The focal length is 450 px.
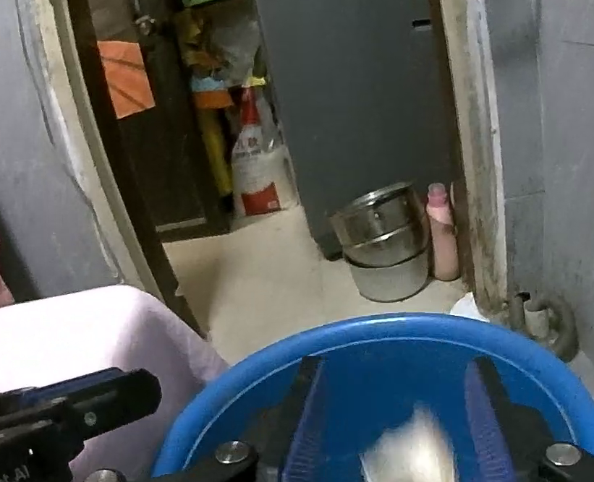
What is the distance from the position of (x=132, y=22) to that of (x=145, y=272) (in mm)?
983

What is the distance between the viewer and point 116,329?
0.284m

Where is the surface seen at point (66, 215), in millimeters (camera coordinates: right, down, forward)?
(-449, -50, 778)

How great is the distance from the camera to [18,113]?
27.19 inches

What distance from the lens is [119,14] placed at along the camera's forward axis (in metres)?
1.339

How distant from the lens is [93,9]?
1329 millimetres

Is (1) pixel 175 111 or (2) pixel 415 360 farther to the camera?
(1) pixel 175 111

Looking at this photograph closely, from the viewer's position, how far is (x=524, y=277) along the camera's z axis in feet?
2.752

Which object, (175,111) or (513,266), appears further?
(175,111)

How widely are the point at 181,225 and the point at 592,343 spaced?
4.646 feet

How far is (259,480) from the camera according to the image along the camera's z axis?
0.257 feet

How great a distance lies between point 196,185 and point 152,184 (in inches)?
7.39

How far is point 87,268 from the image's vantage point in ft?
2.711

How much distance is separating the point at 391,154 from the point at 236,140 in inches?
28.50

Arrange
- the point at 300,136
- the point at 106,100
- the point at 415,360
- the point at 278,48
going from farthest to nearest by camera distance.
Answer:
1. the point at 300,136
2. the point at 278,48
3. the point at 106,100
4. the point at 415,360

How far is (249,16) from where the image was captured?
1.680 m

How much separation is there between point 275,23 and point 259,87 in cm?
69.1

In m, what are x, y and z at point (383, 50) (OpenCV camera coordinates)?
(0.194, -0.466, 0.999)

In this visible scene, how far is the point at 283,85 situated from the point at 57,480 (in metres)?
1.032

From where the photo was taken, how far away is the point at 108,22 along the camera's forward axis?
1352 mm

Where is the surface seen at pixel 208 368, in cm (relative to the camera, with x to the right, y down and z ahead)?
(-7.5, 10.2, 34.9)

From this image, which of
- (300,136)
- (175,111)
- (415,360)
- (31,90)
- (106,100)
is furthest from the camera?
(175,111)

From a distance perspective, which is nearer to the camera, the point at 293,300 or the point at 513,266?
the point at 513,266
